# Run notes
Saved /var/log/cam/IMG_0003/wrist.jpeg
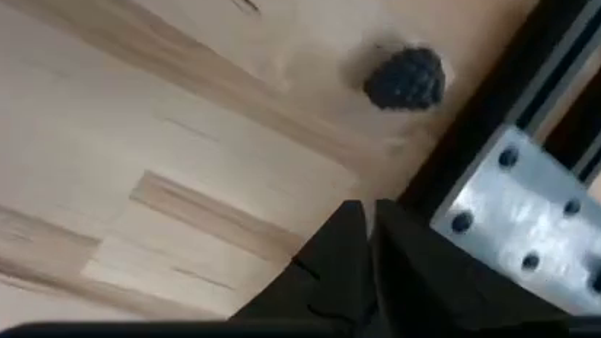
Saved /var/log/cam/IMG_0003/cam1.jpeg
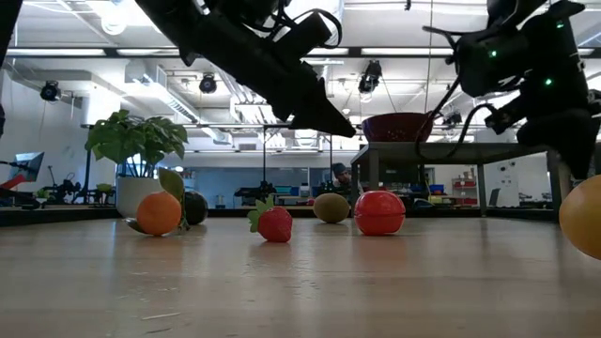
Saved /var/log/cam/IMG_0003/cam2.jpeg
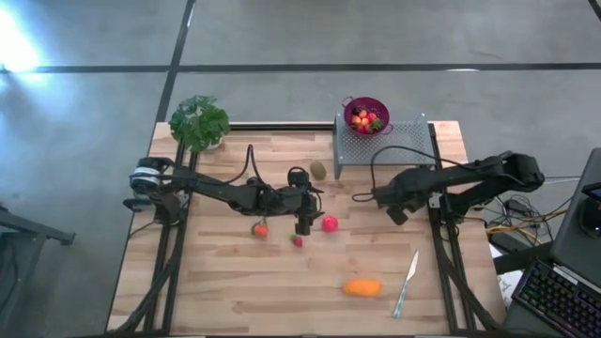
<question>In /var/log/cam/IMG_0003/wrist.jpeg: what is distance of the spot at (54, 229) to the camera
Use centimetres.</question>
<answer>about 15.5 centimetres</answer>
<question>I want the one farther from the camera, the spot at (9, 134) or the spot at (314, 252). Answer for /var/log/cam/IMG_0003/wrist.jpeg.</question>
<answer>the spot at (9, 134)</answer>
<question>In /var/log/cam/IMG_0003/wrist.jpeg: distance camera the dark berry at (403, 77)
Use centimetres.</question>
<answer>about 16.0 centimetres</answer>
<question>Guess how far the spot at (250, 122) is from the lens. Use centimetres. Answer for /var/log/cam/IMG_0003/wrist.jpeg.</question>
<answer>about 16.0 centimetres</answer>
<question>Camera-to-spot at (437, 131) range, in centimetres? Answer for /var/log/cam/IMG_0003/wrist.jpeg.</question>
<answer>about 18.8 centimetres</answer>
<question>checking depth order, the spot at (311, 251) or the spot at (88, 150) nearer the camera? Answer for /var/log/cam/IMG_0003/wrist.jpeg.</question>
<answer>the spot at (311, 251)</answer>
